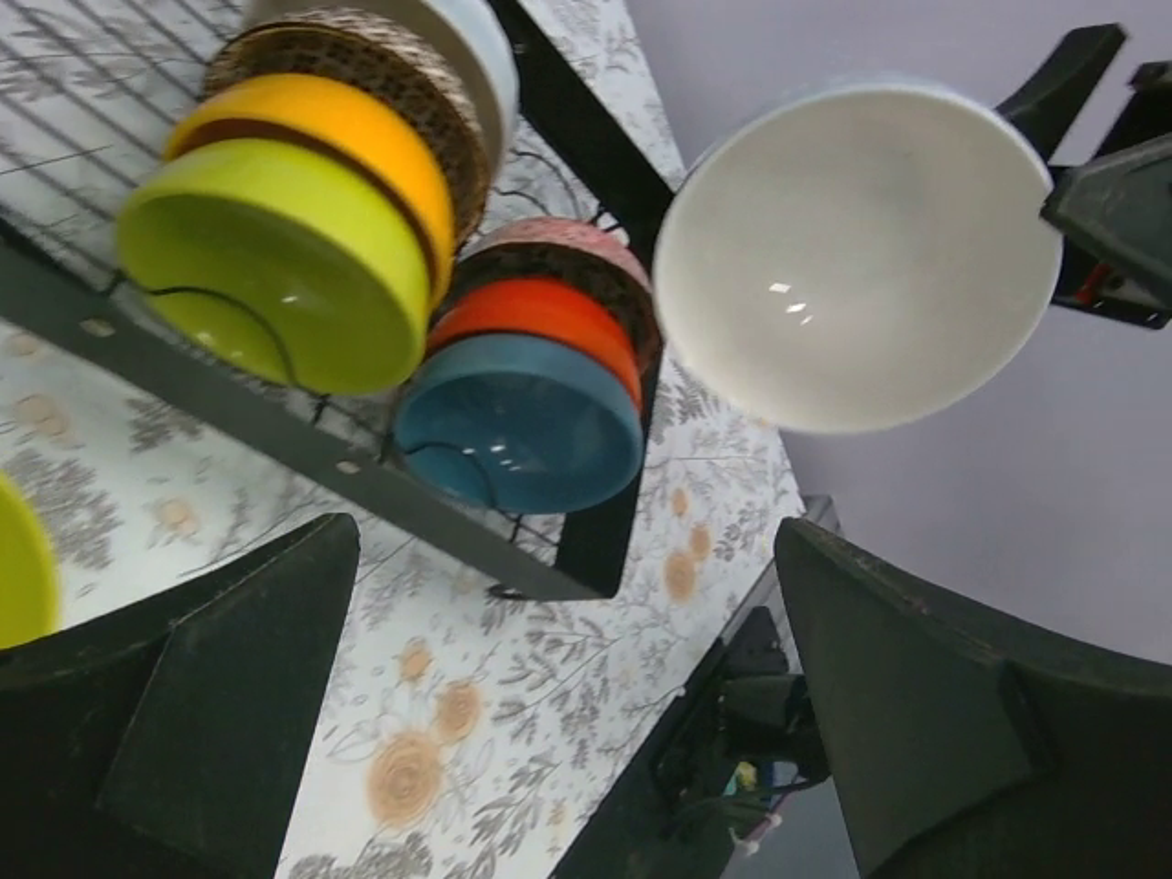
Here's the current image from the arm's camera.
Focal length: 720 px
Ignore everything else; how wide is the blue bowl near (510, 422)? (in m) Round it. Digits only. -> 0.11
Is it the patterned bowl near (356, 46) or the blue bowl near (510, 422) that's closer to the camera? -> patterned bowl
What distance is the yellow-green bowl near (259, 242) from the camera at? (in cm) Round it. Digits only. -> 26
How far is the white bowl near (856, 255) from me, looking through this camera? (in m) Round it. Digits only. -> 0.24
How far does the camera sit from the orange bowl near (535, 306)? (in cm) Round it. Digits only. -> 32
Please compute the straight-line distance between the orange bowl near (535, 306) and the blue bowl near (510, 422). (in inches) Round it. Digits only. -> 3
